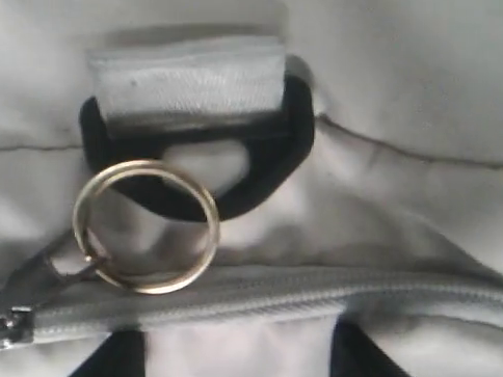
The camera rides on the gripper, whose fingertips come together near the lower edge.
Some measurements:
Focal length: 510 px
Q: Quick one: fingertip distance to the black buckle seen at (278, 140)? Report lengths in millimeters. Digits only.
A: 54
